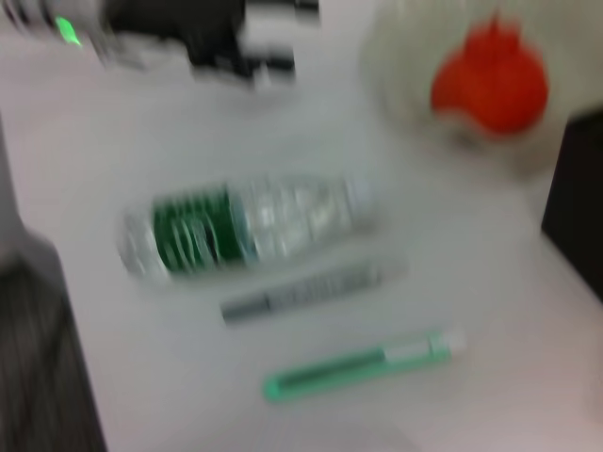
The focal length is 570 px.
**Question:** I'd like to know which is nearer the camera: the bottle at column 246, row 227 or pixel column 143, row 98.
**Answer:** I'd say the bottle at column 246, row 227.

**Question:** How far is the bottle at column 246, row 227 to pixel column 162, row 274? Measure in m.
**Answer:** Around 0.068 m, point to point.

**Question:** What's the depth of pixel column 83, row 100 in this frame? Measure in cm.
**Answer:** It's about 58.6 cm away.

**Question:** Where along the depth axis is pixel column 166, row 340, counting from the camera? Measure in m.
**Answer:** Depth: 0.391 m.

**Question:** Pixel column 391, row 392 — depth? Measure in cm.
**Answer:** Depth: 34.1 cm.

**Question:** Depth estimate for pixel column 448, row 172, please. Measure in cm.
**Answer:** 43.6 cm, roughly.

